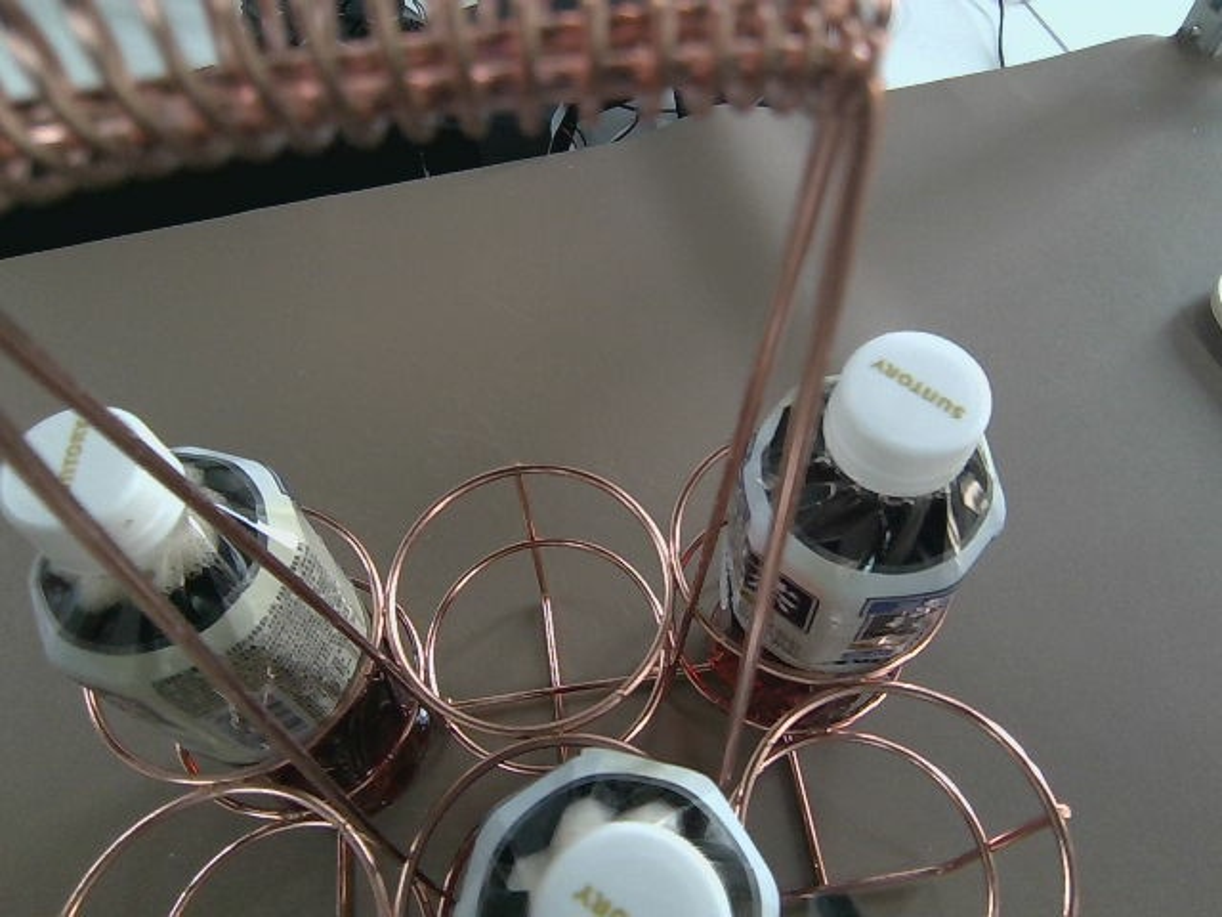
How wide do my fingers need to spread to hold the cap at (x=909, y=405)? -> The cap at (x=909, y=405): about 1.2 in.
